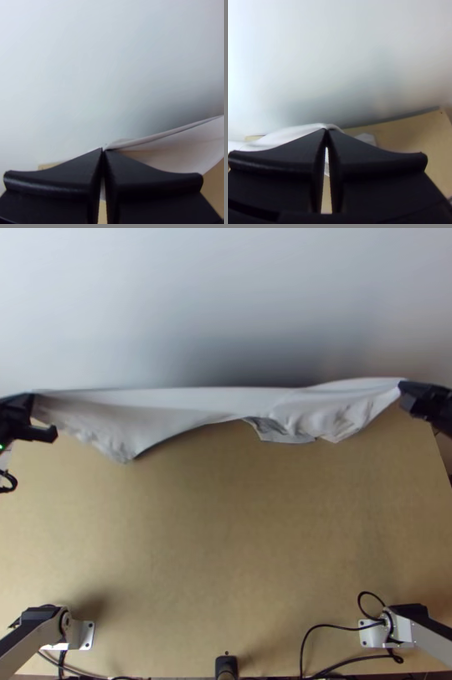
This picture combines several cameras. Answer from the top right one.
- Compute the depth of the spot at pixel (308, 64) in camera coordinates. Report lengths in millimeters. Digits only.
= 472
- If you measured straight from the spot at pixel (262, 81) to the spot at pixel (308, 64) with a ruler, what would you get? Report lengths in millimeters. Digits only.
= 231
- camera distance: the spot at pixel (254, 134) less than the spot at pixel (262, 81)?
= no
- does the camera sit more than 1000 mm from the spot at pixel (254, 98)
= no
- what's the gap in depth from the spot at pixel (394, 16) to the spot at pixel (427, 58)
Report lengths in millimeters. Digits only.
= 87
